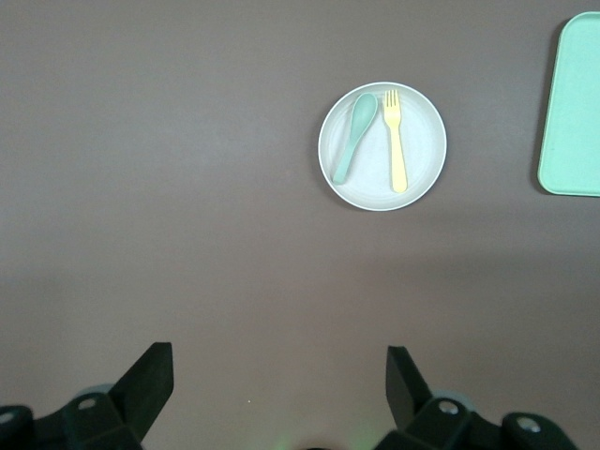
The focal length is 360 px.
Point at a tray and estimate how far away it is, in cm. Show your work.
Pixel: (572, 112)
Edges: (568, 21), (568, 195)
Size in the image = 195 − 21 = 174 px
Actual size ≈ 25.9 cm
Distance from the camera = focal length × actual size / size in the image = 360 × 25.9 / 174 = 53.6 cm
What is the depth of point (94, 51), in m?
0.603
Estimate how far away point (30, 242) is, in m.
0.666
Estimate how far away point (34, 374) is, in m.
0.708
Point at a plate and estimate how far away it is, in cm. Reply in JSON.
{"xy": [416, 112], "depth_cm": 57.7}
